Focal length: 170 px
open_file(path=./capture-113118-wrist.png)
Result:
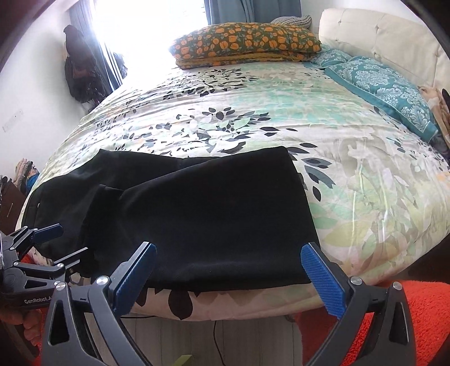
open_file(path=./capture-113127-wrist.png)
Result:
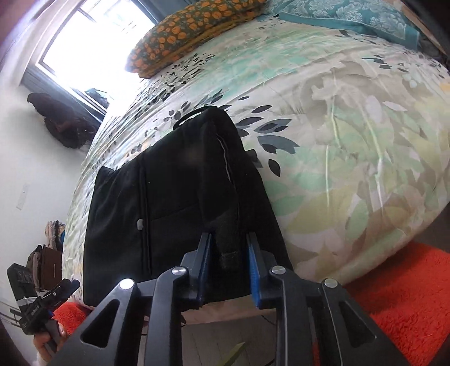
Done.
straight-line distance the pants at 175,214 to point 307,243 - 12.1 centimeters.
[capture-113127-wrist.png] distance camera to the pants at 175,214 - 15.2 centimeters.
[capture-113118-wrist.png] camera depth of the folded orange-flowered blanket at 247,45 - 73.7 centimeters.
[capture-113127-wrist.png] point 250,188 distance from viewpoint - 15.2 centimeters.
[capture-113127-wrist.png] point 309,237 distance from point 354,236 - 4.2 centimeters.
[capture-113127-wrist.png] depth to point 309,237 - 13.5 centimeters.
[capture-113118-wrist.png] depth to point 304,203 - 19.5 centimeters.
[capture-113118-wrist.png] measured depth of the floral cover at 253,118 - 36.8 centimeters.
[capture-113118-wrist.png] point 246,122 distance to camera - 35.9 centimeters.
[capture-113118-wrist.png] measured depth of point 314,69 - 68.0 centimeters.
